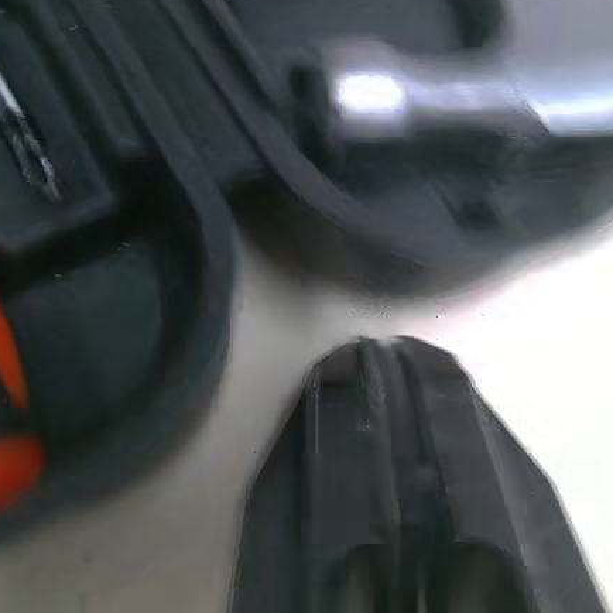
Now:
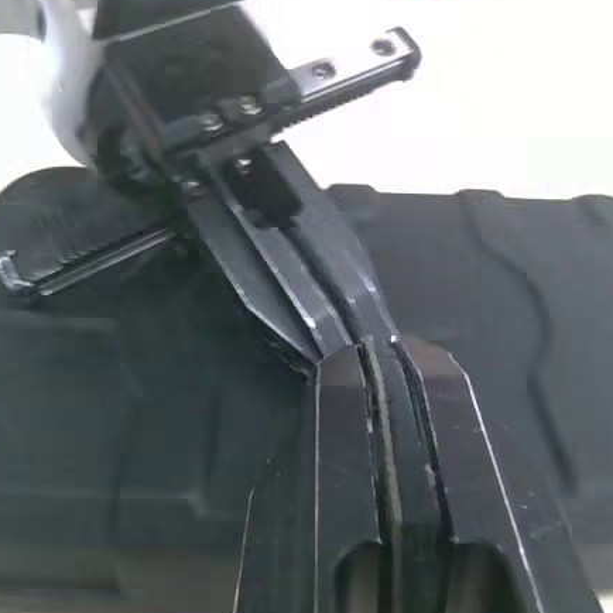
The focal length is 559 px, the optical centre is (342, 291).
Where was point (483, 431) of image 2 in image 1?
on the gripper
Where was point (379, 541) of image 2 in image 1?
on the gripper
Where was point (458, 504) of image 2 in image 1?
on the gripper
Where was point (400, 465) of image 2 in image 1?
on the gripper
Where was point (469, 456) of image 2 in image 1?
on the gripper
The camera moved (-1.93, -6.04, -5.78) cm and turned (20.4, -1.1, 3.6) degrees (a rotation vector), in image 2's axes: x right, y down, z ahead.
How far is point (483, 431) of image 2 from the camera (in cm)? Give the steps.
In image 1: it moves with the camera, so can't triangulate
Estimated depth: about 6.7 cm
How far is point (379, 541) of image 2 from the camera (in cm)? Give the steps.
In image 1: it moves with the camera, so can't triangulate
Estimated depth: about 5.5 cm
